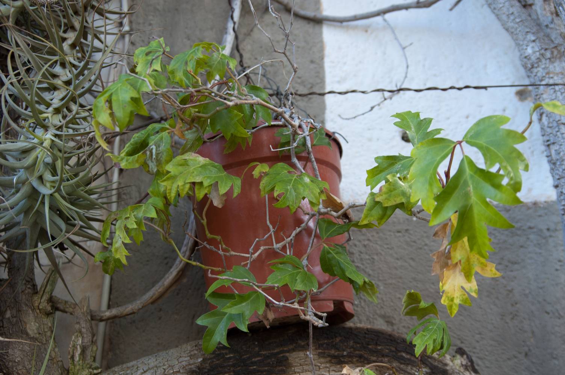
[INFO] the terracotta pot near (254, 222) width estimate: 200 mm.
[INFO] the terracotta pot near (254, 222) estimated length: 282 mm.
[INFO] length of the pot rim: 194 mm.
